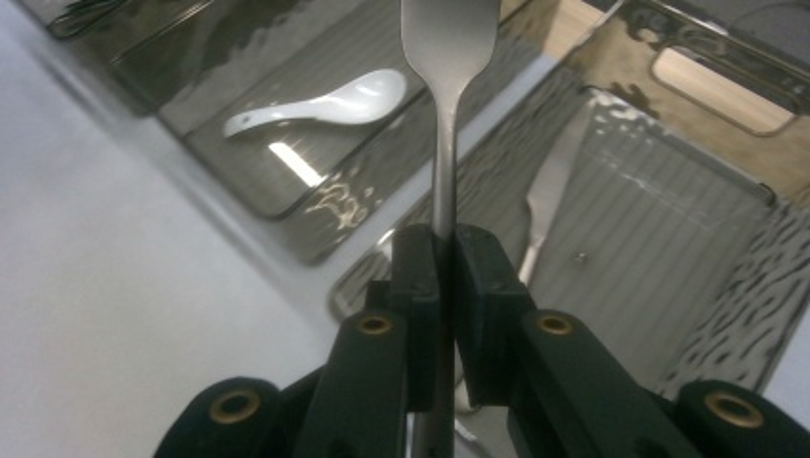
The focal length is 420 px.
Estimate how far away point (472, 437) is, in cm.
21.9
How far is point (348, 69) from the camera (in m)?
0.33
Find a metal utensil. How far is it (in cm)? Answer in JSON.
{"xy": [547, 189], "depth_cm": 28.2}
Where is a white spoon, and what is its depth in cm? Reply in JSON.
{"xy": [362, 102], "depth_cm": 29.4}
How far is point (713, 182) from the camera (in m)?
0.28
